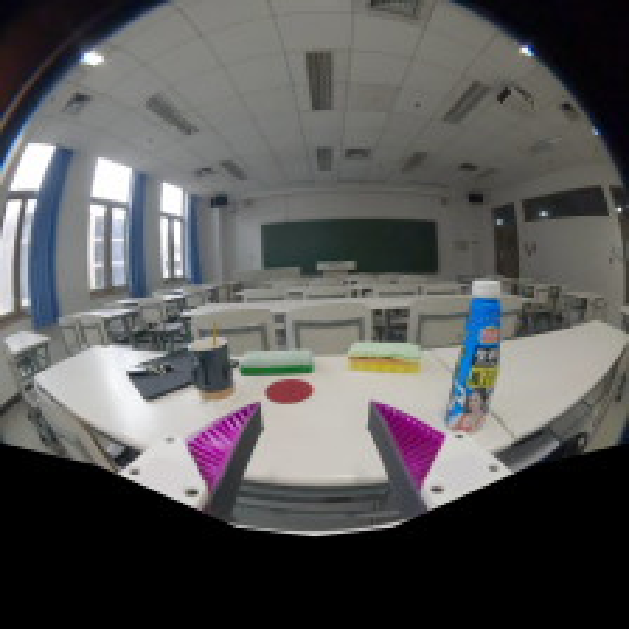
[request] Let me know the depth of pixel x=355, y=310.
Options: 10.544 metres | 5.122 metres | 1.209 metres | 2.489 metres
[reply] 1.209 metres
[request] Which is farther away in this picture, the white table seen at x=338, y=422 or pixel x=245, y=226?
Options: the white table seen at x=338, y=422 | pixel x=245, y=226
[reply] pixel x=245, y=226
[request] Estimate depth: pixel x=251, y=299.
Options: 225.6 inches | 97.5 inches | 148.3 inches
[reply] 97.5 inches
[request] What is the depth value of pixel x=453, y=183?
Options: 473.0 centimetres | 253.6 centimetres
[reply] 473.0 centimetres
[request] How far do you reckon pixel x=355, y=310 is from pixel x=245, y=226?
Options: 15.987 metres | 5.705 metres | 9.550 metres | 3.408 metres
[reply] 5.705 metres
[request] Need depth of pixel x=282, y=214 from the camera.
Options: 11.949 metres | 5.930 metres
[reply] 5.930 metres
